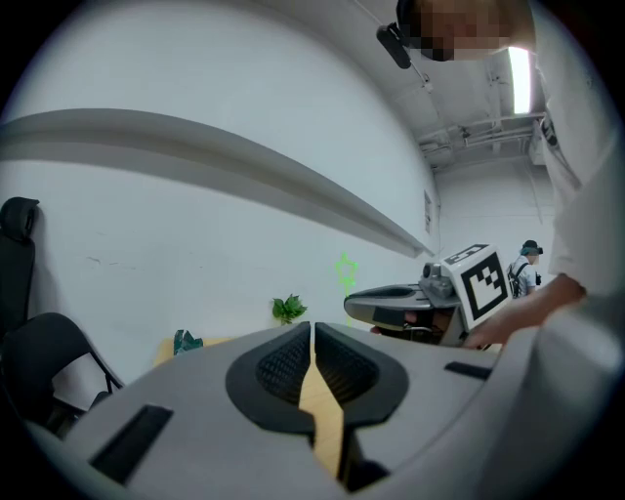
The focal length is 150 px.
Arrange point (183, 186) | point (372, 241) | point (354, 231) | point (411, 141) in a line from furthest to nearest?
point (411, 141) > point (372, 241) > point (354, 231) > point (183, 186)

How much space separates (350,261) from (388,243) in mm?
579

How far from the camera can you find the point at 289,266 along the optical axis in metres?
0.714

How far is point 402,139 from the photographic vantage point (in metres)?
1.346

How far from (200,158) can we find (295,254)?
1.978 feet

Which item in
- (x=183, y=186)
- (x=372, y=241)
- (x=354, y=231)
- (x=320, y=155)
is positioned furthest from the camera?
(x=372, y=241)

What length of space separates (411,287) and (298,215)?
0.634 meters

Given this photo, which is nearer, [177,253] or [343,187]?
[177,253]

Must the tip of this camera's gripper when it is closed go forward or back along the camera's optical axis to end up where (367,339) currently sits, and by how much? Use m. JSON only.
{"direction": "back", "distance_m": 0.035}

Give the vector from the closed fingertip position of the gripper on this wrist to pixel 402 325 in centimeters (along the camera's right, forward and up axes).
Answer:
(9.2, 2.9, -3.1)

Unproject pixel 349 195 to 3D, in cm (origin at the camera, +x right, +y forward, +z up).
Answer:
(19.5, 75.8, 29.5)

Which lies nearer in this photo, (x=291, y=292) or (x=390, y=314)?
(x=390, y=314)

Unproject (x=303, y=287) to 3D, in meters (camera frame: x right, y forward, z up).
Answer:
(-0.052, 0.764, -0.199)

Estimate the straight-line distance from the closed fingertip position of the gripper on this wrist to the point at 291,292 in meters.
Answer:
0.643

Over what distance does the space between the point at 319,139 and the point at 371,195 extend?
44.9cm

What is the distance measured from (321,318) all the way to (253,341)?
0.859 meters

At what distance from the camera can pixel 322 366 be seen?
9.0cm

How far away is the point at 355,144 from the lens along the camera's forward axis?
2.526 feet

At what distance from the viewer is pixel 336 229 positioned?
894 millimetres

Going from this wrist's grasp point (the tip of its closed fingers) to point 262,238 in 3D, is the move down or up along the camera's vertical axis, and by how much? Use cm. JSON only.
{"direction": "up", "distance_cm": 10.4}

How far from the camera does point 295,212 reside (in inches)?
28.51

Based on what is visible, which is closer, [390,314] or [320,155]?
[390,314]

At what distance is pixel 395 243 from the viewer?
4.606ft

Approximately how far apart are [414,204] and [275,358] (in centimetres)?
180.6

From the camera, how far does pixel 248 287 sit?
59.7 cm

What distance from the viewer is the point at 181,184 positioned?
422 mm

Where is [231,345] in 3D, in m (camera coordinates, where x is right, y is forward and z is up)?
(-0.044, 0.066, -0.052)
